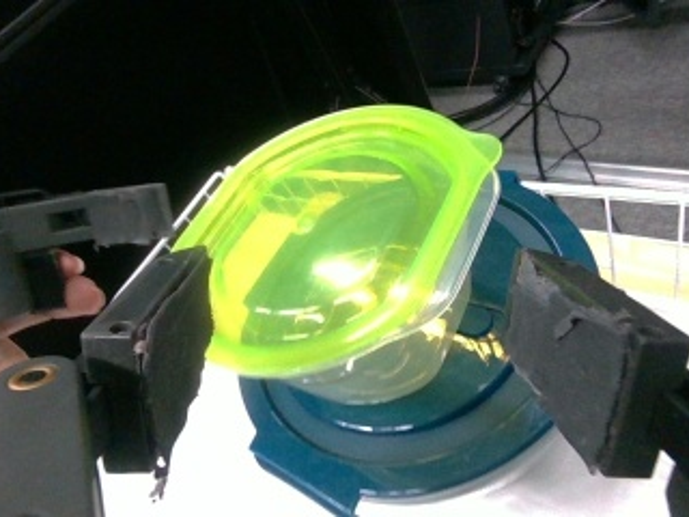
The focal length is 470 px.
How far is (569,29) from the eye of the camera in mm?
1684

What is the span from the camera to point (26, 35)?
0.88 metres

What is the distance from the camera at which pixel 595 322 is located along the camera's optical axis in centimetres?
7.8

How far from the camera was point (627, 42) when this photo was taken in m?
1.52

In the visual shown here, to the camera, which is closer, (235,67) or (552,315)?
(552,315)

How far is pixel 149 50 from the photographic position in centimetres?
110.1

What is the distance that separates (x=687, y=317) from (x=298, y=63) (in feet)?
4.35

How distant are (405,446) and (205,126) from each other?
1.26m

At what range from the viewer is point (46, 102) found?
36.61 inches

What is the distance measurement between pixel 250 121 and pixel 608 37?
1.19 meters

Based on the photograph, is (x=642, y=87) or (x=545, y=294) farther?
(x=642, y=87)

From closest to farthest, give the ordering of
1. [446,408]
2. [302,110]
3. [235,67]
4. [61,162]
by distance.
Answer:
[446,408] < [61,162] < [235,67] < [302,110]

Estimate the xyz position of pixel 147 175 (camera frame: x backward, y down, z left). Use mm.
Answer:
(-1140, -208, 495)

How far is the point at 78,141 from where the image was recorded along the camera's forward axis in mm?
996

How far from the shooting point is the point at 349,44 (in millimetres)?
1457

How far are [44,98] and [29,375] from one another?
1092mm

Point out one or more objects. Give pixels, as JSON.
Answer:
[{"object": "tub", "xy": [352, 248]}, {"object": "wire rail", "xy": [675, 216]}]

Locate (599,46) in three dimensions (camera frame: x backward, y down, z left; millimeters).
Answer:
(-1563, -686, -822)
